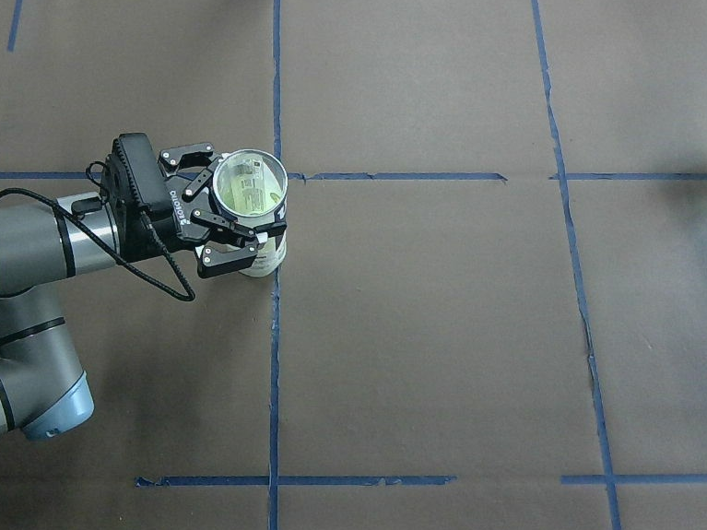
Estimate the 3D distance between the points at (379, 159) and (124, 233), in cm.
43.7
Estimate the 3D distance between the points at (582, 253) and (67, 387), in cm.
66.1
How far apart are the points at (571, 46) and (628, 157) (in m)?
0.200
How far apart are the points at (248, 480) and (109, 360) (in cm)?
22.6
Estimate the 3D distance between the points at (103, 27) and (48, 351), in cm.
55.6
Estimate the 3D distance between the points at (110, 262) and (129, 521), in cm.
32.6
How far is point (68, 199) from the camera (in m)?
0.594
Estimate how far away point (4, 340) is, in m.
0.643
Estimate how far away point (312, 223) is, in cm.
87.2
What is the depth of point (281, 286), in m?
0.845
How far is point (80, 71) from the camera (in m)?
0.953
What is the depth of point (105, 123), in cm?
92.8
